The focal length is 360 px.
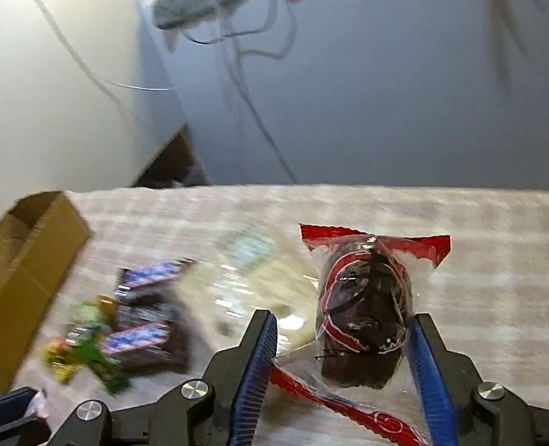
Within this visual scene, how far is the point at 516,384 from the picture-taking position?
5.98 inches

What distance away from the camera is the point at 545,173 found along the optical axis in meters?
0.580

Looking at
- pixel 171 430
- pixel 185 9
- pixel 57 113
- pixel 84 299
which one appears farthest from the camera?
pixel 185 9

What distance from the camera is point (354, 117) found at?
2.254 feet

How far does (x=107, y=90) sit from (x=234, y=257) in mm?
594

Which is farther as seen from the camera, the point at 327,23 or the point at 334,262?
the point at 327,23

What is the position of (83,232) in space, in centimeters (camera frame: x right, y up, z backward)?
(-22.7, -1.0, -38.6)

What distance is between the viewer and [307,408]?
18.9 centimetres

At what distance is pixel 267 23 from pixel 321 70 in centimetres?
14.0

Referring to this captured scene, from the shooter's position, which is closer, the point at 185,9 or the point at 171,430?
the point at 171,430

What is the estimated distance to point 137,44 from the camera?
0.695 metres

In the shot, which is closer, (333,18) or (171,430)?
(171,430)

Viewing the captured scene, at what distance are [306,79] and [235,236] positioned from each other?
508 millimetres

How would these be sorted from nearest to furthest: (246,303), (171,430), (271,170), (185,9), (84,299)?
(171,430), (246,303), (84,299), (185,9), (271,170)

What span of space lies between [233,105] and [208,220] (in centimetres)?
51.6

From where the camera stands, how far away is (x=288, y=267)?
0.219 metres

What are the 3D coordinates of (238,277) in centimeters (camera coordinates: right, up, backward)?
(-2.3, -3.4, -23.0)

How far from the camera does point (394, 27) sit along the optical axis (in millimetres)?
528

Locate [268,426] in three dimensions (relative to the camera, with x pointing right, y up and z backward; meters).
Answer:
(-0.007, -0.118, -0.189)

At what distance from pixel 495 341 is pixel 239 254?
0.565 ft

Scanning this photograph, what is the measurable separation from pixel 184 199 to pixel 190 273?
0.152 m

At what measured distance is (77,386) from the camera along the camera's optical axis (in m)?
0.250

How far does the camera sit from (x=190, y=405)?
74mm
